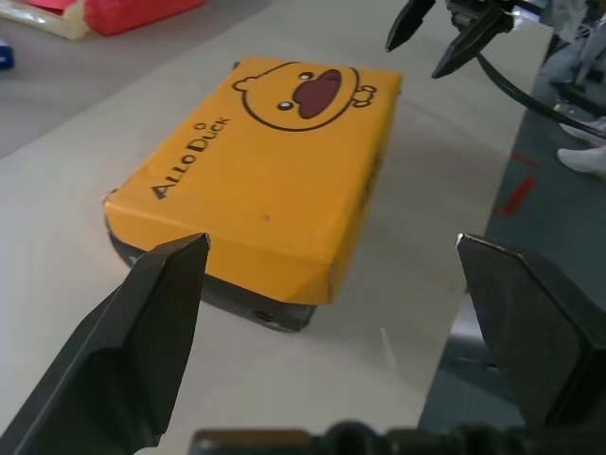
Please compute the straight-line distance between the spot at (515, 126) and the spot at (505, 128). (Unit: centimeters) Around 1.4 centimeters.
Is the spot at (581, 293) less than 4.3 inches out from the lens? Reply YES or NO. YES
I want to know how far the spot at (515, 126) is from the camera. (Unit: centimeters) Around 35.8 centimeters.
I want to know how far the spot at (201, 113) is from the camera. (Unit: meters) That's 0.233 meters.
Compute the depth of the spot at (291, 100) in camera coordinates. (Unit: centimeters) 23.9 centimeters or so.
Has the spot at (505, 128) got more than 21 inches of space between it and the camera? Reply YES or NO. NO
